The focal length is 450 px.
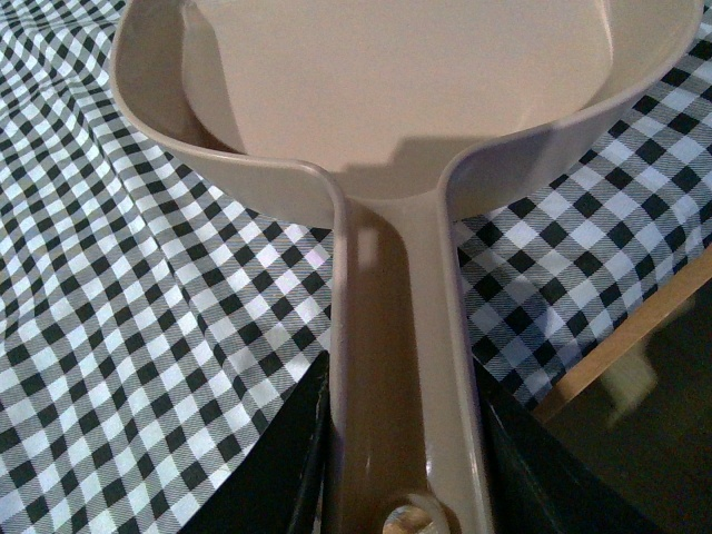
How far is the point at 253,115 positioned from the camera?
19.7 centimetres

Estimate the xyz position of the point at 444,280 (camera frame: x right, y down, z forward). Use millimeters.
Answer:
(19, 2, 93)

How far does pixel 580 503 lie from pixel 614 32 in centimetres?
18.4

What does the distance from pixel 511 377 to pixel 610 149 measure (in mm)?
121

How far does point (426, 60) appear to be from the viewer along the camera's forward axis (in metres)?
0.191

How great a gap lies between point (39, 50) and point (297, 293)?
1.090 feet

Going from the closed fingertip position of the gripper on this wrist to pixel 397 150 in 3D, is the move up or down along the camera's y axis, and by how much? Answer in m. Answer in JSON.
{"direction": "up", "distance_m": 0.070}

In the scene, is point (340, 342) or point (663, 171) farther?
point (663, 171)

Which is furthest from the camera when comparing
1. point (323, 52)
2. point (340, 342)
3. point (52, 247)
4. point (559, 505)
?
point (52, 247)

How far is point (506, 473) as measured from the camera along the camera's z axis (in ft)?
0.238

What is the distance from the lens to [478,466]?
75mm

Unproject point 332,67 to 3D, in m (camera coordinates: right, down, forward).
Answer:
(-0.011, -0.093, 0.199)

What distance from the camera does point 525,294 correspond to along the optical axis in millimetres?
203

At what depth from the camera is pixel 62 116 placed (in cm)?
33.0

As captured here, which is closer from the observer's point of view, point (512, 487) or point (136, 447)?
point (512, 487)

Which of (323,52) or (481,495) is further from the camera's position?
(323,52)

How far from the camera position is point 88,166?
304mm

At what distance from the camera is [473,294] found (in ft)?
0.674

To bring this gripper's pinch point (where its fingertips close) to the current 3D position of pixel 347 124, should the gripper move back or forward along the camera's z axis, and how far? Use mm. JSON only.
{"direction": "forward", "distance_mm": 85}

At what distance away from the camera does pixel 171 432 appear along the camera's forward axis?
216 mm

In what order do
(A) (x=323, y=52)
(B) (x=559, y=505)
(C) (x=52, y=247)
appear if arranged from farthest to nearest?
(C) (x=52, y=247), (A) (x=323, y=52), (B) (x=559, y=505)

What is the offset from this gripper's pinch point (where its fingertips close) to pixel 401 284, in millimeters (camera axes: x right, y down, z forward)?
(2, -19, 7)

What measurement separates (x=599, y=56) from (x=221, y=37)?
16.8 centimetres

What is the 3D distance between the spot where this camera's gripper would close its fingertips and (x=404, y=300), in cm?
1.6

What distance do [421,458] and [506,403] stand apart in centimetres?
2.1

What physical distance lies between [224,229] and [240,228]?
1.0 centimetres

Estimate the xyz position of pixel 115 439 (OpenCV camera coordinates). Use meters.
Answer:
(-0.123, 0.085, 0.225)
